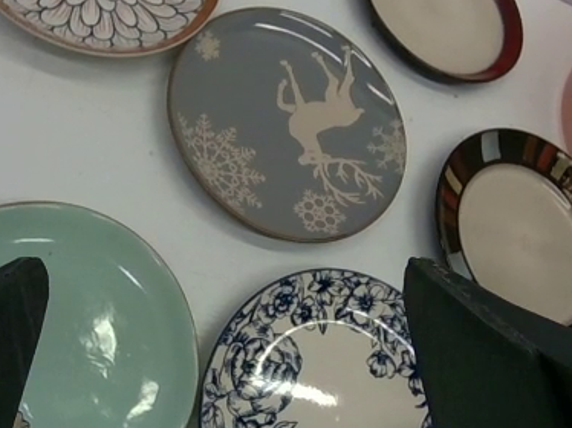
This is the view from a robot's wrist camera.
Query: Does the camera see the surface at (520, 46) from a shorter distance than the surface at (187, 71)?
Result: no
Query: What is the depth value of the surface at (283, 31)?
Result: Seen from the camera, the surface at (283, 31) lies at a depth of 526 mm.
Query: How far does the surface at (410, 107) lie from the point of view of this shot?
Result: The distance from the camera to the surface at (410, 107) is 568 mm.
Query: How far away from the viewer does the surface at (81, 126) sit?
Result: The distance from the camera to the surface at (81, 126) comes out to 427 mm.
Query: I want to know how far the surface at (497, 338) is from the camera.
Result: The surface at (497, 338) lies at roughly 98 mm from the camera.
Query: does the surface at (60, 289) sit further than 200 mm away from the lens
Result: yes
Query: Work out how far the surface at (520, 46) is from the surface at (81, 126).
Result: The real-world distance between the surface at (520, 46) and the surface at (81, 126) is approximately 463 mm.
